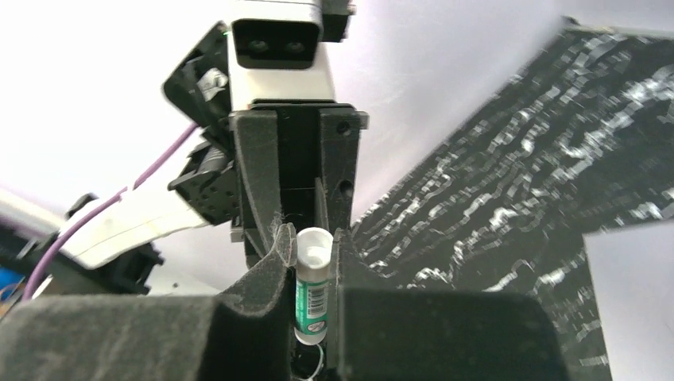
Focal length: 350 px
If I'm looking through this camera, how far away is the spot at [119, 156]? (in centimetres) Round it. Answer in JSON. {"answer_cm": 68}
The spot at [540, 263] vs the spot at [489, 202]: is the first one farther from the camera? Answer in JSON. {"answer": false}
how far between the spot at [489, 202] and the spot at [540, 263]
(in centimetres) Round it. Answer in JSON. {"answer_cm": 14}
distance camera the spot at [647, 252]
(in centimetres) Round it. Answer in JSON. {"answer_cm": 37}
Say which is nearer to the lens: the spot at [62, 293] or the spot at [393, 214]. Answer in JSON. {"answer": "spot at [62, 293]"}
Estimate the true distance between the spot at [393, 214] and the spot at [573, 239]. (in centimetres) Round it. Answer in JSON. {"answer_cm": 34}
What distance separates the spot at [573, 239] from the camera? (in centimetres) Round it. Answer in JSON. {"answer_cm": 43}
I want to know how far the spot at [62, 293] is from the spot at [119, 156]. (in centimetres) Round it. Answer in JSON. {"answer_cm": 37}
